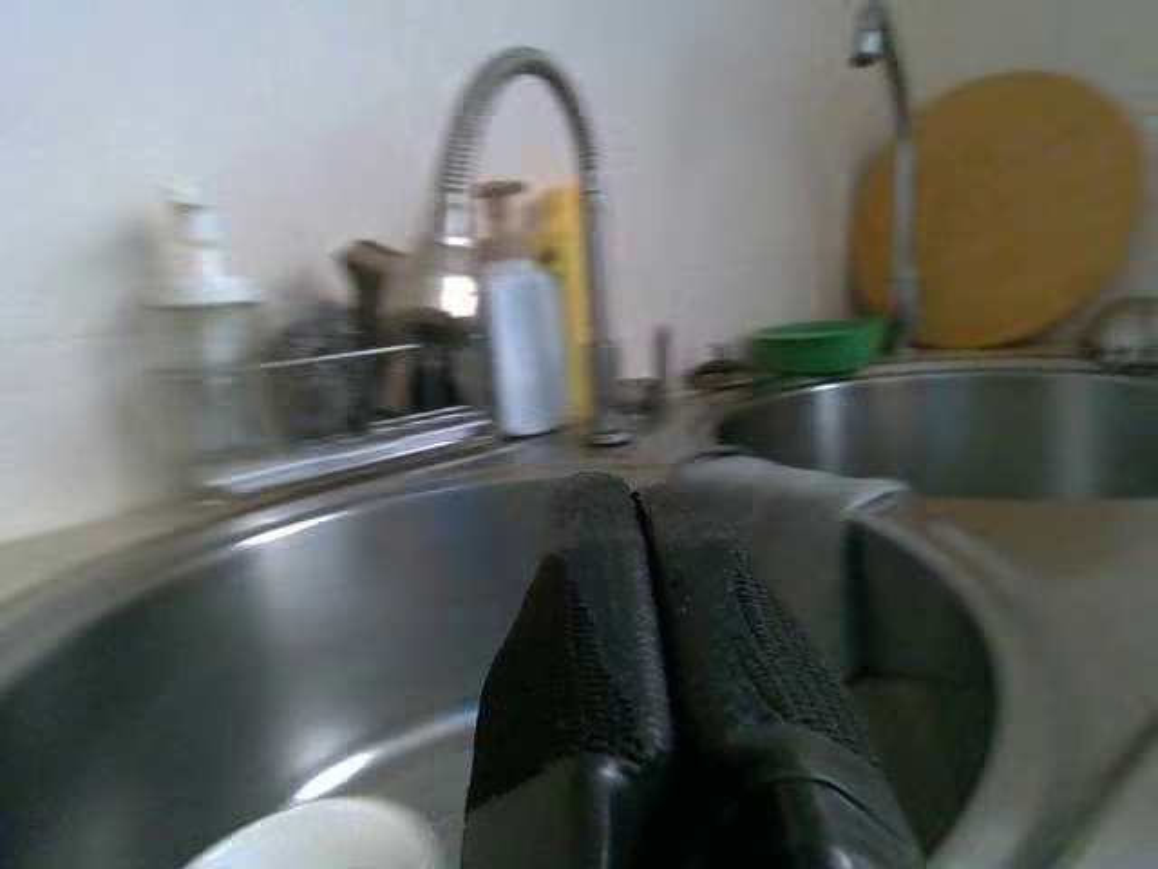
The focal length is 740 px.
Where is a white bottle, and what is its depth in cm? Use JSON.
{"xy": [520, 290], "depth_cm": 53.8}
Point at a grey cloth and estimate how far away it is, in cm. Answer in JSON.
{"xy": [786, 511], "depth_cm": 39.6}
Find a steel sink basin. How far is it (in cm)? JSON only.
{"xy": [384, 601], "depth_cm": 44.4}
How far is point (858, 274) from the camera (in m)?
0.881
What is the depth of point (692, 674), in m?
0.061
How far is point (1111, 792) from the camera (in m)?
0.174
